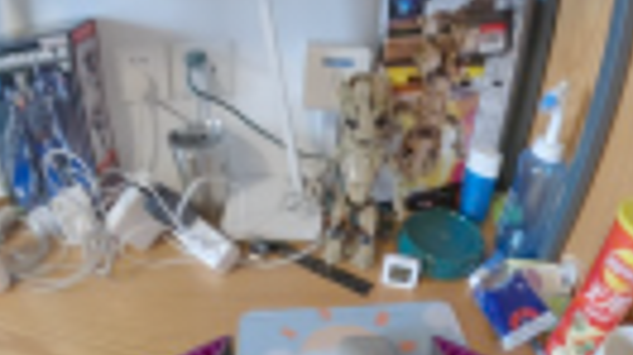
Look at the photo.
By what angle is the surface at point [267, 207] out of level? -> around 4 deg
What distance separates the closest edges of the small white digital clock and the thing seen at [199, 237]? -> around 18.5 centimetres
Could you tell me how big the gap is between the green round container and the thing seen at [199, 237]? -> around 20.8 centimetres
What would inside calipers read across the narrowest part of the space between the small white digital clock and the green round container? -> around 1.3 centimetres
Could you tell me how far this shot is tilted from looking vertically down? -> around 57 deg
